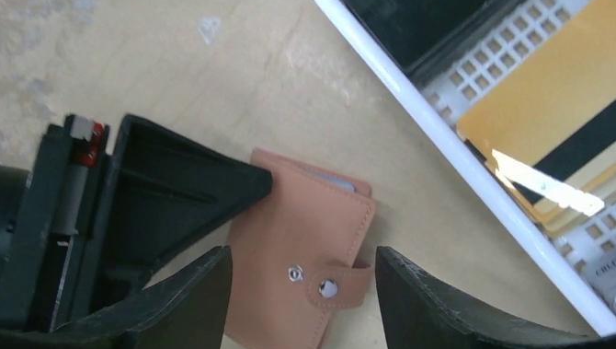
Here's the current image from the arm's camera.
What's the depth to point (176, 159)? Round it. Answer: It's about 19 centimeters away.
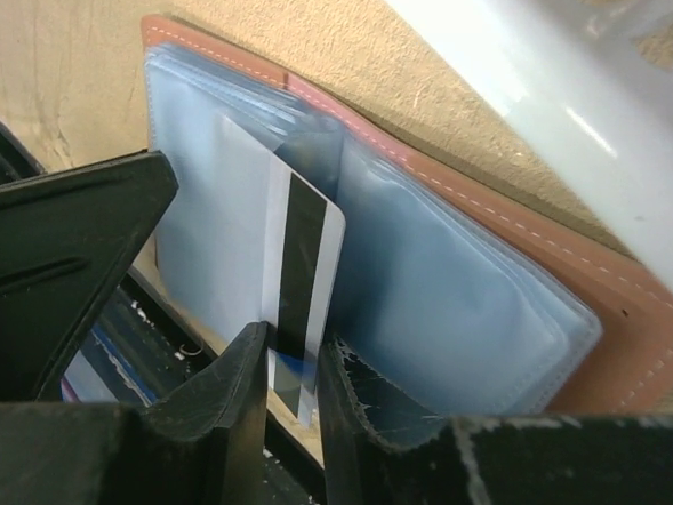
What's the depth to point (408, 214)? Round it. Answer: It's about 11 centimeters away.
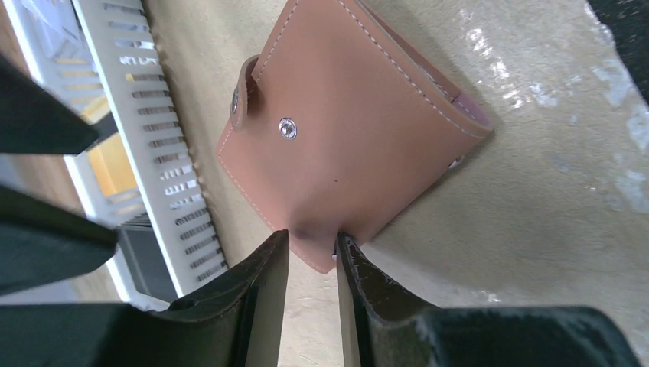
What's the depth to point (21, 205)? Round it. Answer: It's about 7 centimeters away.
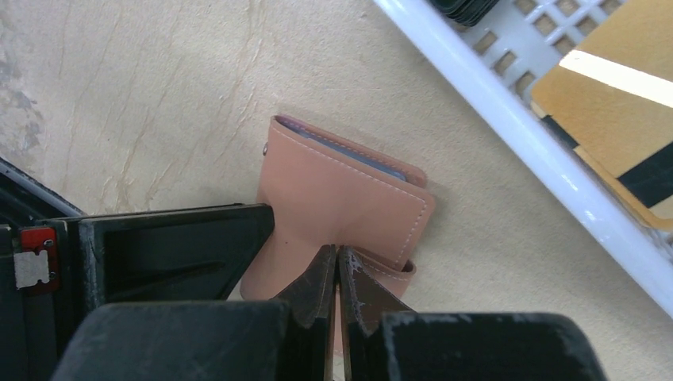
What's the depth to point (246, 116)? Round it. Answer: It's about 17 centimeters away.
